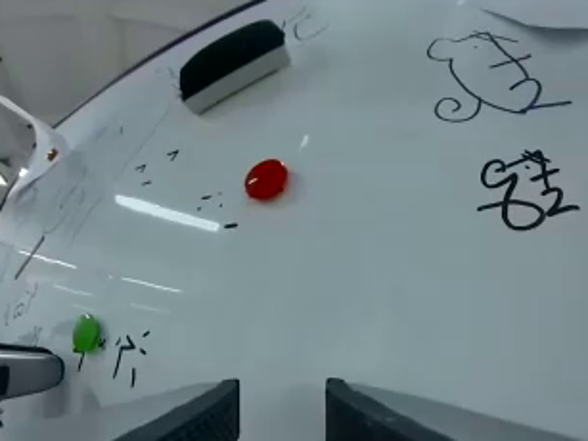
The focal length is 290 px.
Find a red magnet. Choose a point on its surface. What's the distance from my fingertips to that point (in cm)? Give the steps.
Where the fingertips would meet: pixel (267, 372), depth ≈ 10.7 cm
Red magnet: pixel (267, 179), depth ≈ 17.8 cm
Ahead = object depth − fingertip depth = 17.8 − 10.7 = 7.1 cm
Right of the fingertips ≈ -0.5 cm
Down from the fingertips ≈ -8.9 cm
Total distance = √(ahead² + right² + down²) = √(7.1² + (-0.5)² + (-8.9)²) = 11.4 cm
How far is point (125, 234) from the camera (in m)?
0.230
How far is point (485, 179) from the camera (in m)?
0.129
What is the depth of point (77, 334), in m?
0.188
